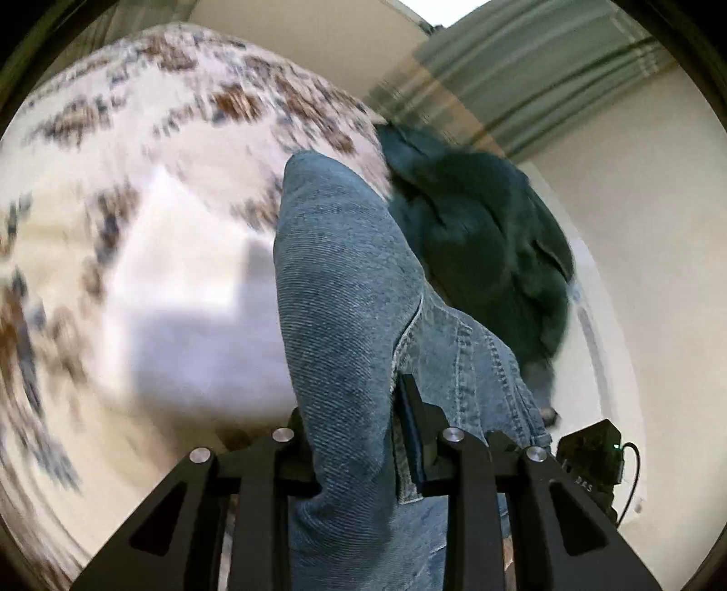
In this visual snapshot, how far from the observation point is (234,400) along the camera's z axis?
22.1 cm

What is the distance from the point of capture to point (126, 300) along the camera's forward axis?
0.563ft

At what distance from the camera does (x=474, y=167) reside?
0.549 metres

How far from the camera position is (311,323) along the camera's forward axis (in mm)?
87

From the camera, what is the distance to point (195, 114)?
0.406 metres

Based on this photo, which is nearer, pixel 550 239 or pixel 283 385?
pixel 283 385

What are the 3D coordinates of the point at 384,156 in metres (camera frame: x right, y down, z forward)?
(0.066, -0.511, 0.842)

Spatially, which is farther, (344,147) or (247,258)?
(344,147)

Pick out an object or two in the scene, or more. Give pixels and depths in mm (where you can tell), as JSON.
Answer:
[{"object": "patterned blanket", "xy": [112, 220]}, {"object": "jeans", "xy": [346, 309], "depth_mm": 88}, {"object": "dark green garment", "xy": [482, 237], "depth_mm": 556}]

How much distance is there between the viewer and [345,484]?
66mm

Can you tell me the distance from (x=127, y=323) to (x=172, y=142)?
0.403 metres

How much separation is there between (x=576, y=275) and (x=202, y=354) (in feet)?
4.098

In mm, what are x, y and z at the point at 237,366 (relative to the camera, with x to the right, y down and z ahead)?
(-118, 55, 234)

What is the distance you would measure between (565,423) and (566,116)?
61.11 inches

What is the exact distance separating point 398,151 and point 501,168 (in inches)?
14.41

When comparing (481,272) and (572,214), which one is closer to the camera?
(481,272)

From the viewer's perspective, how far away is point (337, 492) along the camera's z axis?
64 mm

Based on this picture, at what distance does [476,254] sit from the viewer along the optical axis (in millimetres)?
563
